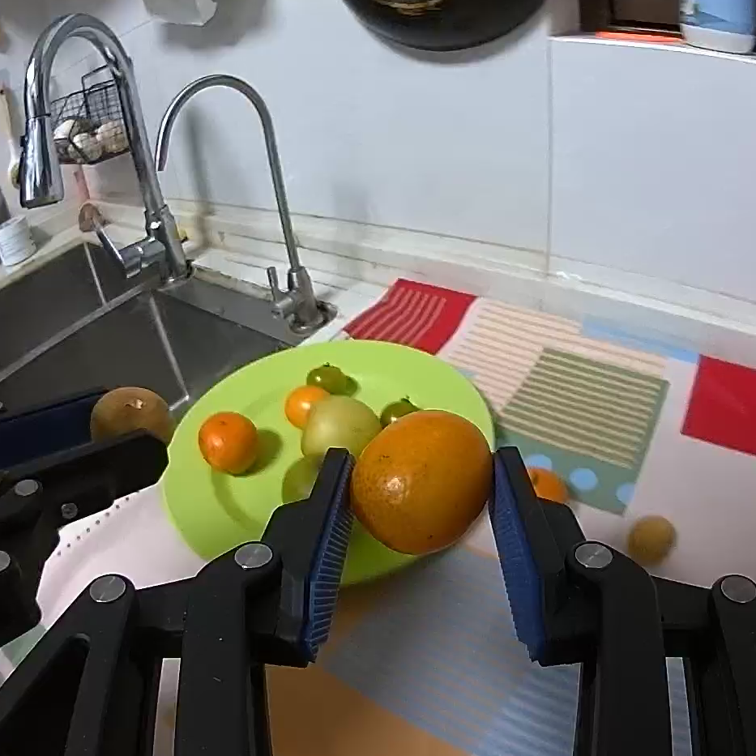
1. In a mirrored copy of this image, which would be further right, the orange at (420, 484) or the small yellow-brown round fruit at (123, 411)?
The small yellow-brown round fruit.
2. Project the centers of the small yellow-brown round fruit at (123, 411) and the orange at (420, 484) onto the image's horizontal axis. Which end of the resulting interval, left or right, comes from the small yellow-brown round fruit at (123, 411)?
Left.
